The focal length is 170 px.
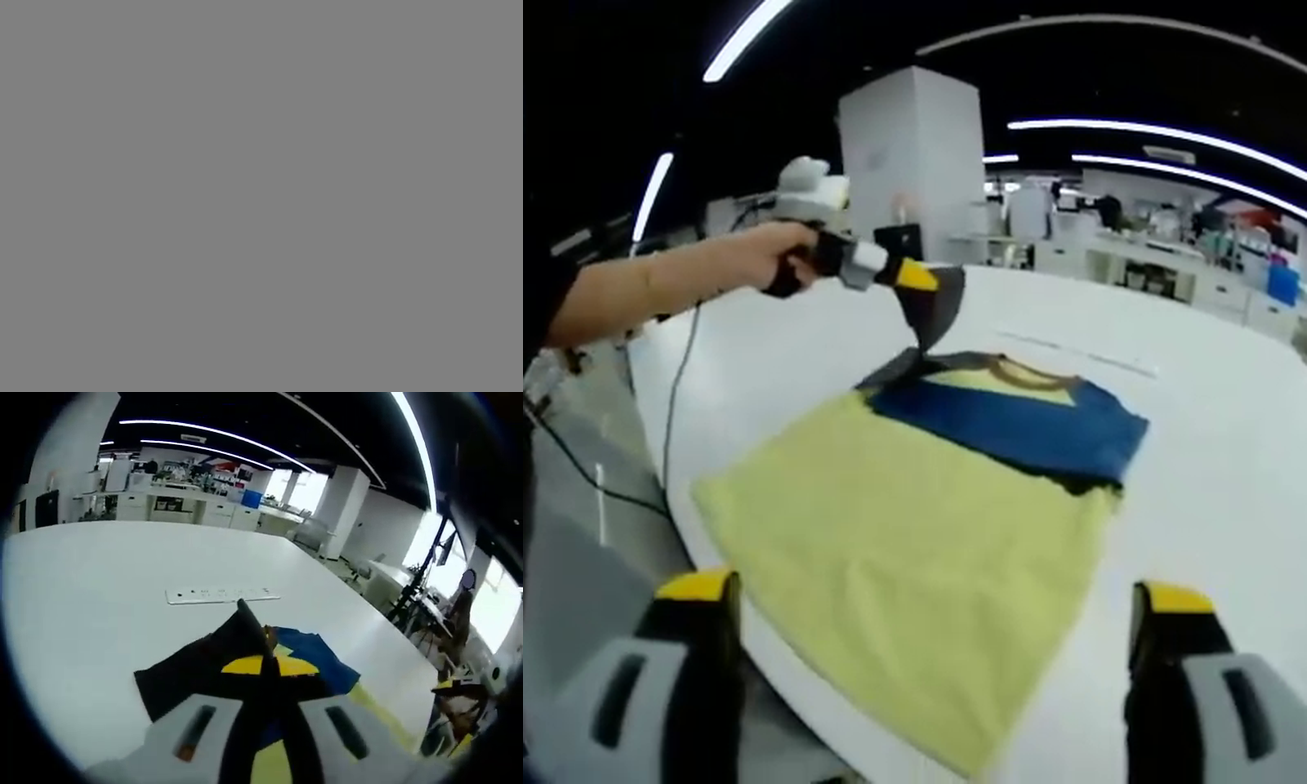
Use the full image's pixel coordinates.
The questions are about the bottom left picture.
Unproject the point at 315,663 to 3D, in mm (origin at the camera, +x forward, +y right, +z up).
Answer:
(301, 91, -150)

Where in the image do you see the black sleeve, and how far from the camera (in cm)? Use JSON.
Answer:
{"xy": [192, 665], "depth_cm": 21.5}

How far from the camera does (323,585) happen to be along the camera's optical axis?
650 millimetres

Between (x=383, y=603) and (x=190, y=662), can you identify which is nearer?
(x=190, y=662)

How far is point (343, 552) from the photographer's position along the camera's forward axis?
463.4 centimetres

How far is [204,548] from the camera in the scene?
23.26 inches

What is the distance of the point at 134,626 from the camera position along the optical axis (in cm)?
23.3

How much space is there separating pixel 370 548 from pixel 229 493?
146.37 inches

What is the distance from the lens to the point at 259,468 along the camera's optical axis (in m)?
5.444

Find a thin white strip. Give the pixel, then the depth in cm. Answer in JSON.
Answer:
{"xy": [222, 594], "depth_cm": 40.5}

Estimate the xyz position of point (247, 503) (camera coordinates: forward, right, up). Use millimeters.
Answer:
(2296, -307, 1187)

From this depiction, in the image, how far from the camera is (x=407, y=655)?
410mm

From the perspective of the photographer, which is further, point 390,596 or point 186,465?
point 186,465

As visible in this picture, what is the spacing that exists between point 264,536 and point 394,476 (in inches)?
159.36

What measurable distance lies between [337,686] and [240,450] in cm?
667.1

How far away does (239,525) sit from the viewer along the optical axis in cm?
226.8

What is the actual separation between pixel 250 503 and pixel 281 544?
1666 millimetres

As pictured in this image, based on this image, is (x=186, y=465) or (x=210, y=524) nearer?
(x=210, y=524)

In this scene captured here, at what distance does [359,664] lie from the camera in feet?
1.086
